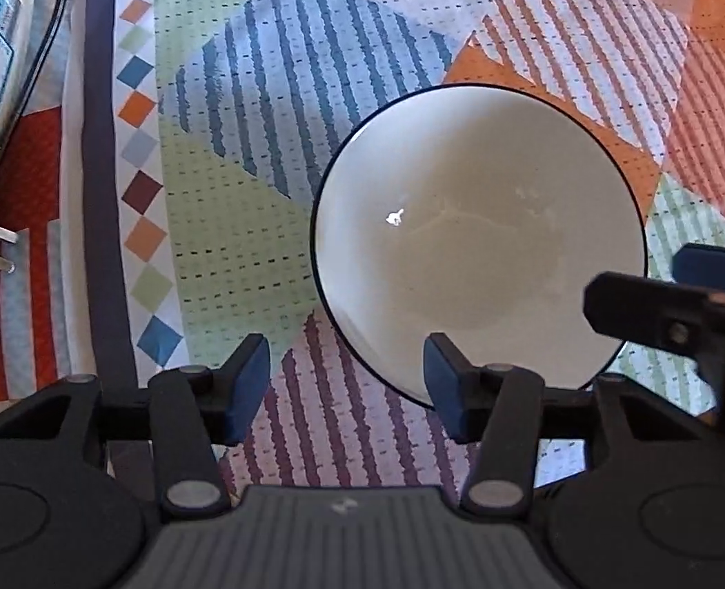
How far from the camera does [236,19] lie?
25.1 centimetres

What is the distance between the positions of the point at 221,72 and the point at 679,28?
0.29 m

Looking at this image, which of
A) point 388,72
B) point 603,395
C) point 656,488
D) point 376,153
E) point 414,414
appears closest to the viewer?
point 656,488

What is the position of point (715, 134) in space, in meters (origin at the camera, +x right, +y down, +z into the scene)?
(0.210, -0.086, 0.242)

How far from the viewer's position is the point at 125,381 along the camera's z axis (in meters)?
0.21

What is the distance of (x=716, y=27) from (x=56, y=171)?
1.401 ft

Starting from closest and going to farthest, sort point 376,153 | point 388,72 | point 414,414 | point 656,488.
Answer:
point 656,488, point 376,153, point 414,414, point 388,72

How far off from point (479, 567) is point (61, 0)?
304 millimetres

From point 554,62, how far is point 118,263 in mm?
248

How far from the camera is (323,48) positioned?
248 mm

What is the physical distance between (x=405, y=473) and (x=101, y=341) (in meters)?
0.15

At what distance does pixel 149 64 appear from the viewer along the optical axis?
0.794 feet

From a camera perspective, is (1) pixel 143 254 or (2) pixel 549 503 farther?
(1) pixel 143 254

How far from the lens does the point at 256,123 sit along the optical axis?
0.24 meters

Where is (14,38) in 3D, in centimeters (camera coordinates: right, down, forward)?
(-19.0, -13.3, 20.8)

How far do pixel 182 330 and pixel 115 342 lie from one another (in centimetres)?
3.4

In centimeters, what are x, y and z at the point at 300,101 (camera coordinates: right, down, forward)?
(-3.0, -9.5, 24.2)

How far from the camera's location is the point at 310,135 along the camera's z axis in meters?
0.24

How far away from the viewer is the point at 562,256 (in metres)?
0.18

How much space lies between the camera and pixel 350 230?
0.17 metres

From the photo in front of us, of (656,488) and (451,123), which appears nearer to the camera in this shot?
(656,488)

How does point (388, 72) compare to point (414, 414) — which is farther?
point (388, 72)

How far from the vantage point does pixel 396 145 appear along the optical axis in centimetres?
17.4
